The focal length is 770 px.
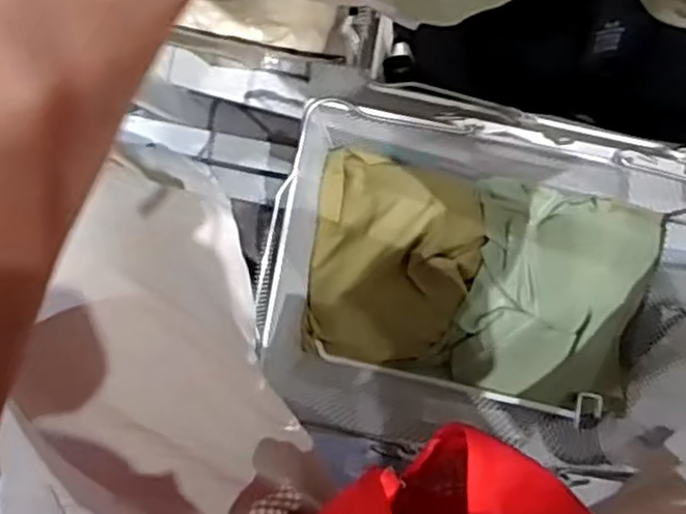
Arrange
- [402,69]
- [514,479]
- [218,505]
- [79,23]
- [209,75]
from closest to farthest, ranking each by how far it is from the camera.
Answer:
1. [79,23]
2. [514,479]
3. [218,505]
4. [402,69]
5. [209,75]

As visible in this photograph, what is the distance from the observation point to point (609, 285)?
630 millimetres

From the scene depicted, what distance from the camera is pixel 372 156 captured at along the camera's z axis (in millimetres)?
638

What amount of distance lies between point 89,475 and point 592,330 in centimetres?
42.0

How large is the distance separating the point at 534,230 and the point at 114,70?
55.3 centimetres

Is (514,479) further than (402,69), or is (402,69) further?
(402,69)

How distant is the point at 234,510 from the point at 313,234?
0.943 ft

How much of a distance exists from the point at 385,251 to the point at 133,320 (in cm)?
29.2

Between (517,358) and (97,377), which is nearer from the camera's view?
(97,377)

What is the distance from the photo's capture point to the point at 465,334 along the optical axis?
66.2 cm

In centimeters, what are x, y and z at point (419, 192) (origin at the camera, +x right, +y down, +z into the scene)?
(6.3, -5.3, 62.6)

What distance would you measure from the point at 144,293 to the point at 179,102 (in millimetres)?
456

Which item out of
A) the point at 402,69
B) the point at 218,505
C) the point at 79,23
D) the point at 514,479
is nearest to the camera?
the point at 79,23

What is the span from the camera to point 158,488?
388mm

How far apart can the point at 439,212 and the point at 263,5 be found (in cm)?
21.0

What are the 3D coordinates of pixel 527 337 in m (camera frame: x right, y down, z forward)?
(0.158, 0.069, 0.651)

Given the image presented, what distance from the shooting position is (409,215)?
2.040 feet

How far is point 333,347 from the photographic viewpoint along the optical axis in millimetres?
672

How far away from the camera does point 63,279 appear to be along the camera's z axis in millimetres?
349

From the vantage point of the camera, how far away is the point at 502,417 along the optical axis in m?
0.637

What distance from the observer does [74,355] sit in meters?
0.359

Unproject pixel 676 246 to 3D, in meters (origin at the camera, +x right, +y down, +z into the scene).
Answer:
(0.334, -0.011, 0.755)

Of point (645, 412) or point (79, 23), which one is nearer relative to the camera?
point (79, 23)
